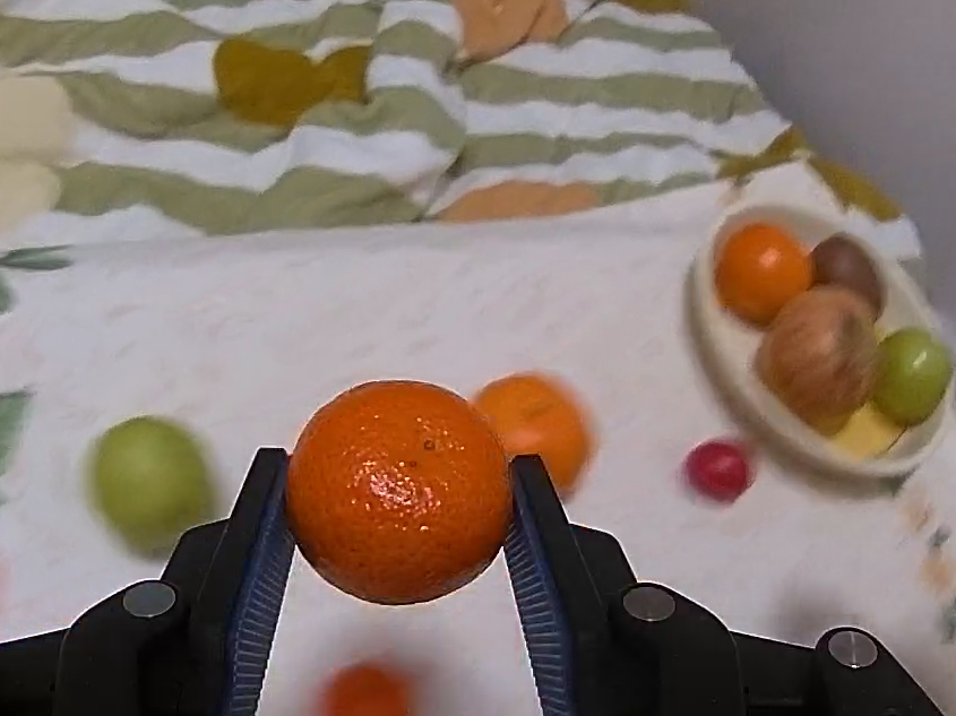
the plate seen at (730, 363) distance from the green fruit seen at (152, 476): 27.8 cm
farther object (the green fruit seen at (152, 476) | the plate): the plate
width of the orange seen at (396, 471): 3.4 cm
